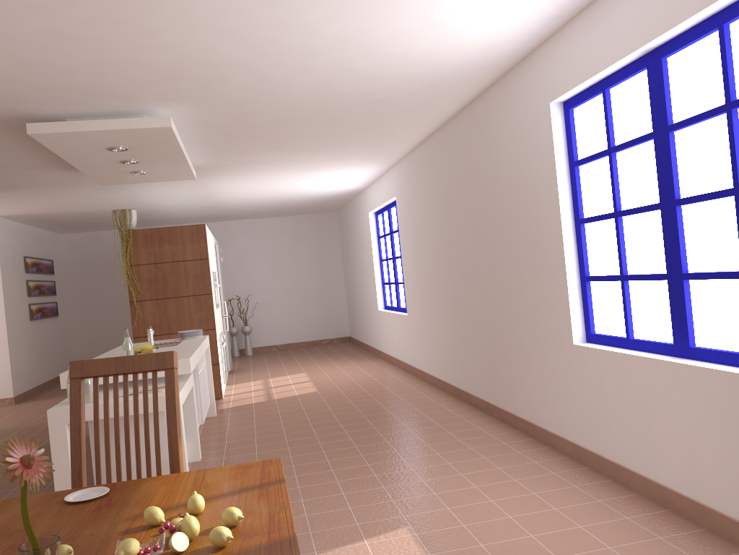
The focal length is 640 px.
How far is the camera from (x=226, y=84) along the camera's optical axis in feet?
13.0

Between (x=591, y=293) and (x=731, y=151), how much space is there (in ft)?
4.41

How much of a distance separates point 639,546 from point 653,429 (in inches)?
24.8

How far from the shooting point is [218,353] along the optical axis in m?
7.27

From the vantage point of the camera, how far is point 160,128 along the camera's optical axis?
4.33 metres

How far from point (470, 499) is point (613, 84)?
228cm

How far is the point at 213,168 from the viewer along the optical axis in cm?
663

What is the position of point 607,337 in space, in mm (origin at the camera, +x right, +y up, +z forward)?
(1331, -337, 3582)

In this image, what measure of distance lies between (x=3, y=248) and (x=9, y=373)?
1679 millimetres

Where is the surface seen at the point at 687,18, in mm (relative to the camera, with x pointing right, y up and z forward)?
(1292, 1051, 2600)

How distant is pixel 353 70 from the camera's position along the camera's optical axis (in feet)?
12.9

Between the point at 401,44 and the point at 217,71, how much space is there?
1077 mm

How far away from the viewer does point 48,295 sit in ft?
33.8

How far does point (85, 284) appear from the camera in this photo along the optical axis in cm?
1144

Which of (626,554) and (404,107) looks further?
(404,107)

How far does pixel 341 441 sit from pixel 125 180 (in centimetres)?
325

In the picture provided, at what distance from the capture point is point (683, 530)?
109 inches

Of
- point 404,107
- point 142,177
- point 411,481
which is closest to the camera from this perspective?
point 411,481

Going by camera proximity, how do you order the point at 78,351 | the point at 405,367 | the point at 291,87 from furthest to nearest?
the point at 78,351
the point at 405,367
the point at 291,87

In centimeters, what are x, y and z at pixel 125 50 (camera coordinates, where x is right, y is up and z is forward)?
(-124, 116, 326)

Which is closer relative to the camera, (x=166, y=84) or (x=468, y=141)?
(x=166, y=84)

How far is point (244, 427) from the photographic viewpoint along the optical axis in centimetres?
569

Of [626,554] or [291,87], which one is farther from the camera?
[291,87]
